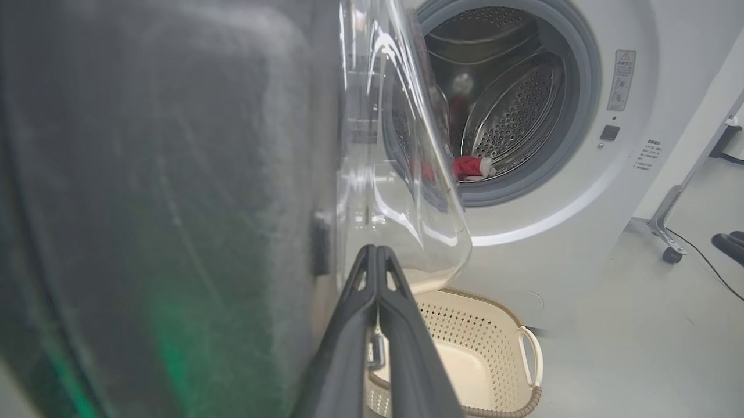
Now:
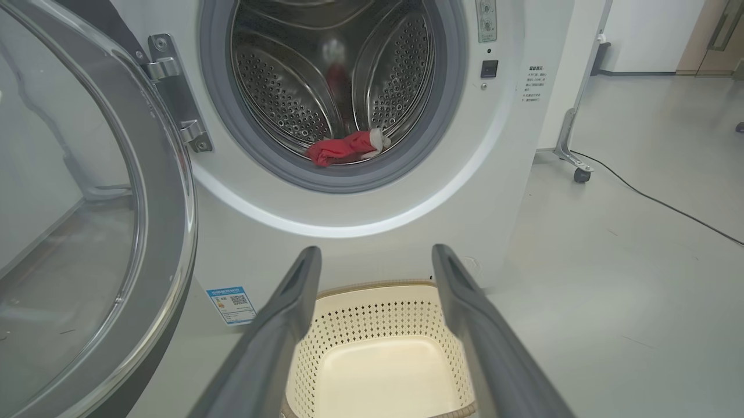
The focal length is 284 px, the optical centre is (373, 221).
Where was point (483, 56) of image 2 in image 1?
[607, 121]
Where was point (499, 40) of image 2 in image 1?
[626, 111]
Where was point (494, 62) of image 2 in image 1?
[615, 129]
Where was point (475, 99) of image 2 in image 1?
[589, 155]
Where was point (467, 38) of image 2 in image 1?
[597, 104]
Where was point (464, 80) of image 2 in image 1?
[584, 136]
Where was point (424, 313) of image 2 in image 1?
[483, 328]
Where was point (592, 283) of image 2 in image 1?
[652, 364]
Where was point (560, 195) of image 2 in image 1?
[642, 270]
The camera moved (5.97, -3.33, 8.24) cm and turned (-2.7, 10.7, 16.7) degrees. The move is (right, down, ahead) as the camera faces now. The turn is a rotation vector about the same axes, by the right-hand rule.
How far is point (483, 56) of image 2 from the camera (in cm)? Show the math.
Same point in image 1: (607, 121)
Lens distortion: too large to triangulate
Depth: about 35.7 cm
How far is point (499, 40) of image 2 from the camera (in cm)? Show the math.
Same point in image 1: (626, 111)
Lens distortion: too large to triangulate
Depth: about 34.2 cm
